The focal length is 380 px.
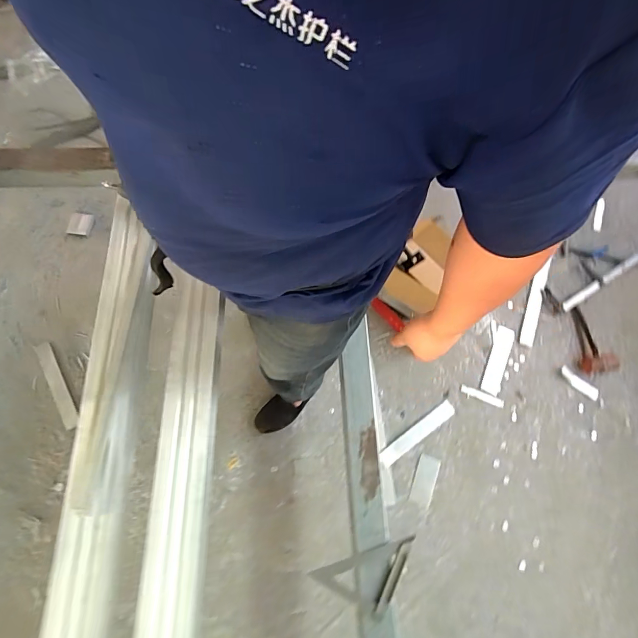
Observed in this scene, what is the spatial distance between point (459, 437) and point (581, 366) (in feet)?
1.739

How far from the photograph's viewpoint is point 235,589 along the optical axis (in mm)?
1165

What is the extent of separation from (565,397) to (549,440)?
166 mm

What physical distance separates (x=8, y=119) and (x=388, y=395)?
7.072ft

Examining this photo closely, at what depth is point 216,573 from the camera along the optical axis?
117.3 centimetres

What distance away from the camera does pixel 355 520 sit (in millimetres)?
922

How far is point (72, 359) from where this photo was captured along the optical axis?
54.20 inches

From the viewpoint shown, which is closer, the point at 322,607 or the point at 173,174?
the point at 173,174

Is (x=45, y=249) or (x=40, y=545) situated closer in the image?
(x=40, y=545)

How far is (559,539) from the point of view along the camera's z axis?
125.0cm

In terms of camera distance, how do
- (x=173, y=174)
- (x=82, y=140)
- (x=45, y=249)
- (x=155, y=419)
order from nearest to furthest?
(x=173, y=174), (x=155, y=419), (x=45, y=249), (x=82, y=140)

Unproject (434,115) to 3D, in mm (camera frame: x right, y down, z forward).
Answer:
(47, -84, 157)

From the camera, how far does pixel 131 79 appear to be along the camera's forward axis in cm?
22.2

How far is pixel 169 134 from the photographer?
0.738 ft

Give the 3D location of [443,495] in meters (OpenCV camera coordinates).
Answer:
(0.415, 0.588, 1.272)

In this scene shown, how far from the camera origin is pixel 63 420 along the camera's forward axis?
130.7cm

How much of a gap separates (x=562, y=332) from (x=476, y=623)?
101.8 cm

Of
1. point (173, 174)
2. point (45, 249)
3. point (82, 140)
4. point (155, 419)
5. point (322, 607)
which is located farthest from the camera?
point (82, 140)

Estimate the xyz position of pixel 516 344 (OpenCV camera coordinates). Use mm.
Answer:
(726, 95, 1410)

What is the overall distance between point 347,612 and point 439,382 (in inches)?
30.29

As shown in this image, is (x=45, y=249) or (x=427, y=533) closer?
(x=427, y=533)

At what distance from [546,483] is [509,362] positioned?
1.367 feet

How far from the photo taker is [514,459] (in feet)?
4.317
